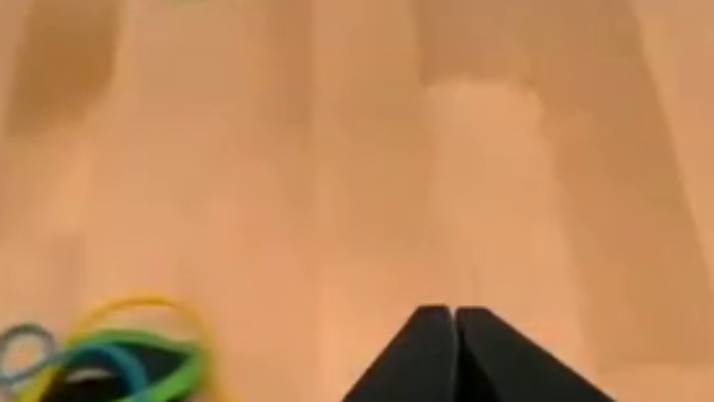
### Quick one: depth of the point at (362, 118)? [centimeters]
Looks like 35.8 cm.

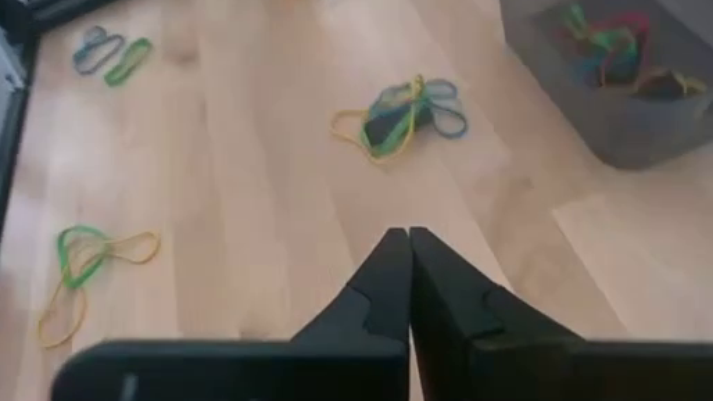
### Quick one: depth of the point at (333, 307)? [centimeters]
Looks like 6.8 cm.

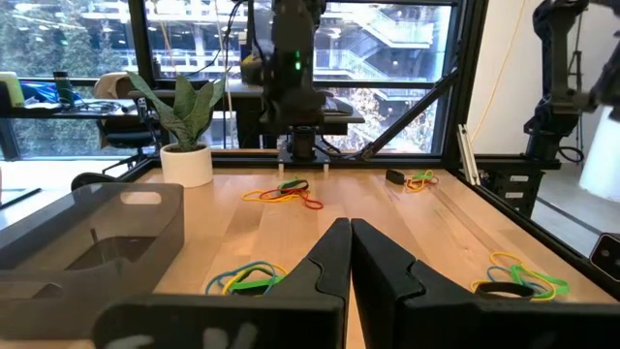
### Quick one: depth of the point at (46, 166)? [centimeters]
Looks like 336.4 cm.

